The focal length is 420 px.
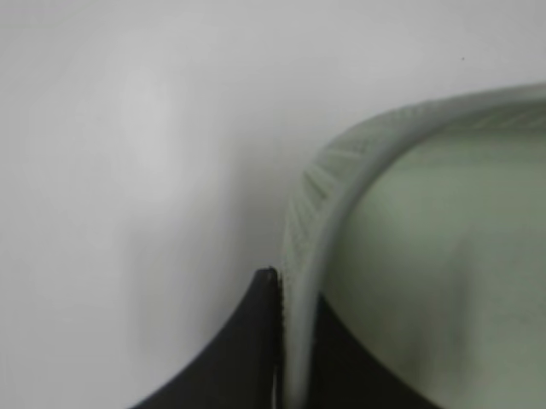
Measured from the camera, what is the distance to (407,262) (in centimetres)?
16.6

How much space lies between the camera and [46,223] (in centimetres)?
19.9

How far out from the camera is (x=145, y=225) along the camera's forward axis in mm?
205

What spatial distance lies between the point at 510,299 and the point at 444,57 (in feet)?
0.393

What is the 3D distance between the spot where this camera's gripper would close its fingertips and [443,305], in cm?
8.2

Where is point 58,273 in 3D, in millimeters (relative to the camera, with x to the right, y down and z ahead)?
(-104, 39, 202)

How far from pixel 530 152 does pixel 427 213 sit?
1.99 inches

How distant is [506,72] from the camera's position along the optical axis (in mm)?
218

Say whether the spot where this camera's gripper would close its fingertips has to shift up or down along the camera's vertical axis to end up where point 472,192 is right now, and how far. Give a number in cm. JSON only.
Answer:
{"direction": "up", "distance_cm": 3.2}

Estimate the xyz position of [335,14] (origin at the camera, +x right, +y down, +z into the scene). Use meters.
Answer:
(0.029, -0.086, 0.204)

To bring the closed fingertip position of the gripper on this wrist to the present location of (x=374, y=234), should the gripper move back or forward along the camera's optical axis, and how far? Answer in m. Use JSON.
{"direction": "forward", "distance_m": 0.045}

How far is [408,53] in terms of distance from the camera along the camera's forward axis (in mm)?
211

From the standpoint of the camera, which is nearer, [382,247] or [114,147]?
[382,247]

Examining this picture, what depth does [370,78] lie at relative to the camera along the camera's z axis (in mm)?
210

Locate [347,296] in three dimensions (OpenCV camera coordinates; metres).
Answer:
(0.028, 0.041, 0.165)

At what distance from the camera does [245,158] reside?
0.207 metres

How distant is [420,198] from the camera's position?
0.166m

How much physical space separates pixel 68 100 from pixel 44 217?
0.183 feet

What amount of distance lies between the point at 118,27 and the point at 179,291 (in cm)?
12.8

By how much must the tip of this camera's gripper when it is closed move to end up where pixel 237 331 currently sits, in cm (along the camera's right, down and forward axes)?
(-1.0, -0.4, -3.5)

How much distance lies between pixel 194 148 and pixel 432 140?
0.354 feet

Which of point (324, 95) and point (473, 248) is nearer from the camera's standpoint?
point (473, 248)

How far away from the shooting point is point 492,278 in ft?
0.561

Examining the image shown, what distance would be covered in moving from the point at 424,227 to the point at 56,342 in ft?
0.592

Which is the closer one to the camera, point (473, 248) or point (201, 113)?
point (473, 248)
